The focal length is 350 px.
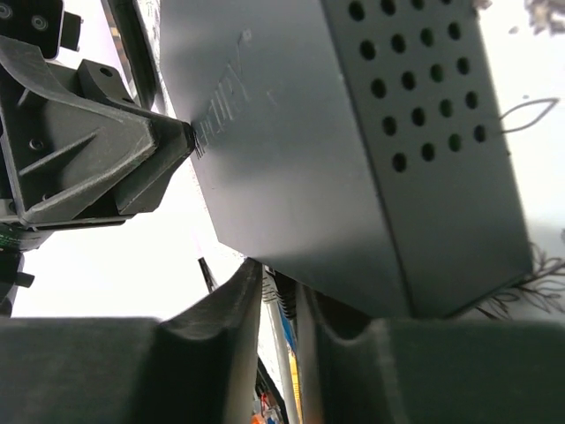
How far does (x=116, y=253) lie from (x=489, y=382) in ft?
2.286

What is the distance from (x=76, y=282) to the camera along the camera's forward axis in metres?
0.625

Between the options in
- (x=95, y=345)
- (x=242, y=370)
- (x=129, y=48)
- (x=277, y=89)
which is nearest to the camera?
(x=95, y=345)

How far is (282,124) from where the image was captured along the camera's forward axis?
67 millimetres

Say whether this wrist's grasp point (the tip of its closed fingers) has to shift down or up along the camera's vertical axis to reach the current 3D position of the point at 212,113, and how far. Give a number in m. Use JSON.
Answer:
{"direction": "up", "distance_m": 0.053}

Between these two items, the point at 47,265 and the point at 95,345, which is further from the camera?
the point at 47,265

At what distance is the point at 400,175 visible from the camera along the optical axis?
0.046m

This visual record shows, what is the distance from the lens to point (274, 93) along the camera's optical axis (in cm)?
6.5

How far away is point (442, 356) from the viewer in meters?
0.032

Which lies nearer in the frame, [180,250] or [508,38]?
[508,38]

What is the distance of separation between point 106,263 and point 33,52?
0.524m

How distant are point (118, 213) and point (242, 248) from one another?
94 millimetres

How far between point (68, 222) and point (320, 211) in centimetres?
16.1

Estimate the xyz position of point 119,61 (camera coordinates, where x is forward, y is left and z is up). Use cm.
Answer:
(55.5, 26.4, 24.9)

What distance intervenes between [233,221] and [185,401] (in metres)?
0.094

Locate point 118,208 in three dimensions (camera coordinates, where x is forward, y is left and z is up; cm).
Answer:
(19.1, 9.1, 0.4)

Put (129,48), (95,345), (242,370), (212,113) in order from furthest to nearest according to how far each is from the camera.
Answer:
(129,48) → (212,113) → (242,370) → (95,345)

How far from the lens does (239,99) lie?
0.085 m

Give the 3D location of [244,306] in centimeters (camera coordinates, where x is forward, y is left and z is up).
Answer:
(8.9, 1.0, -2.3)

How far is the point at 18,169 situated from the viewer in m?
0.164

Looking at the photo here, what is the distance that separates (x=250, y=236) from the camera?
122mm

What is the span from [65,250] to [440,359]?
69.8cm

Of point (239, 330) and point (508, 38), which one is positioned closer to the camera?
point (508, 38)

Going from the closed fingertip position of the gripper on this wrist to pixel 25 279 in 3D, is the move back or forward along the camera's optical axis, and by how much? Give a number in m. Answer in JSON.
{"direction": "forward", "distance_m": 0.114}

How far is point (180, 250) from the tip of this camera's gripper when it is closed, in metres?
0.583

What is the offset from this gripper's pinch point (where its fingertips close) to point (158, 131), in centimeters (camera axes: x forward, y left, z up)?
(0.5, 5.4, 5.7)

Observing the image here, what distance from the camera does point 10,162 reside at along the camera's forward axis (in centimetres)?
16.9
